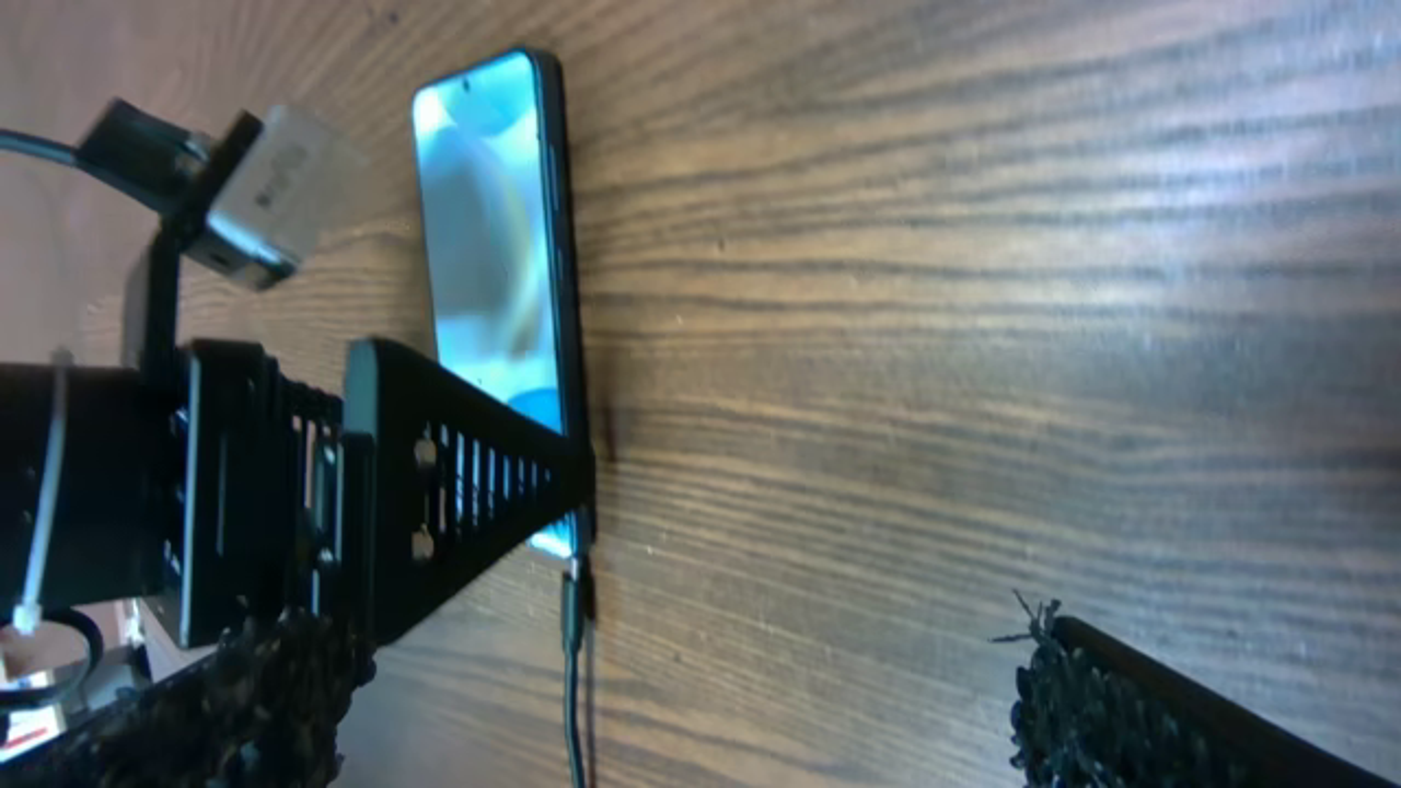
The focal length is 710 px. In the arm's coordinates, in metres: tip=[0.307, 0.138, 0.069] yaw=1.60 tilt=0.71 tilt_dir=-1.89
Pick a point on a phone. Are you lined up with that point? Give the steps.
Phone: at (489, 110)
Spot straight below the gripper: (924, 493)
Gap right in the image ≈ -0.140 m
Gap up in the image ≈ 0.094 m
Image right, in the arm's axes = (cos(yaw), sin(yaw)) = (cos(1.60), sin(1.60)) = (-0.029, 1.000)
Image up, in the arm's axes = (-sin(yaw), cos(yaw)) = (-1.000, -0.029)
Move = gap right × image right + gap up × image up = -0.140 × (-0.029, 1.000) + 0.094 × (-1.000, -0.029) = (-0.090, -0.143) m
New position = tip + move = (0.307, 0.138) + (-0.090, -0.143) = (0.217, -0.005) m
Length of the move = √((-0.090)² + (-0.143)²) = 0.169 m
Lined up (within 0.02 m)? 0.169 ≥ 0.02, so no
